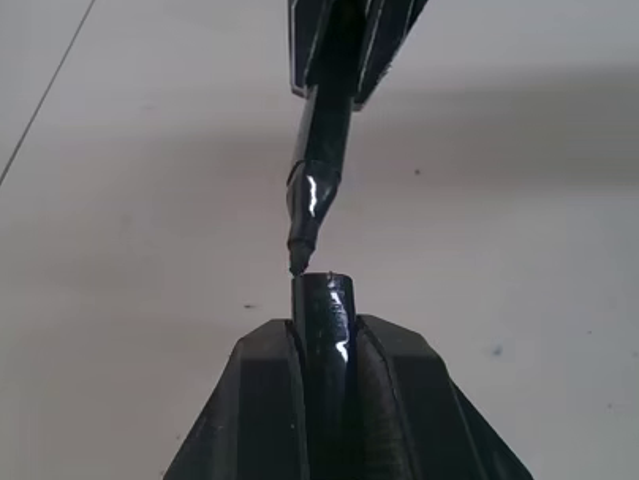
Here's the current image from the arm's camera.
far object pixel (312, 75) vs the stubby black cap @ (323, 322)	Pixel (312, 75).
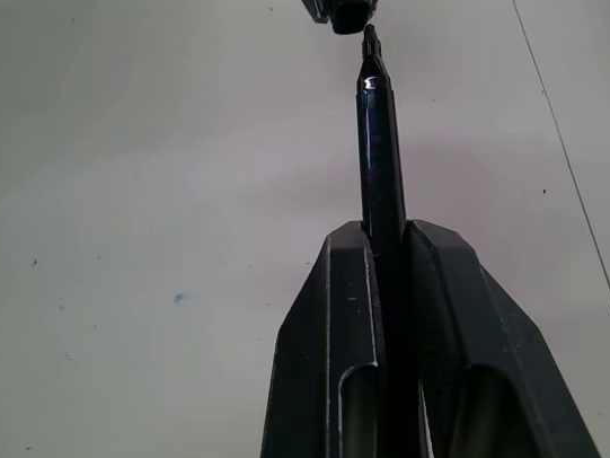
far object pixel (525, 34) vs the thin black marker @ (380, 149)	Pixel (525, 34).
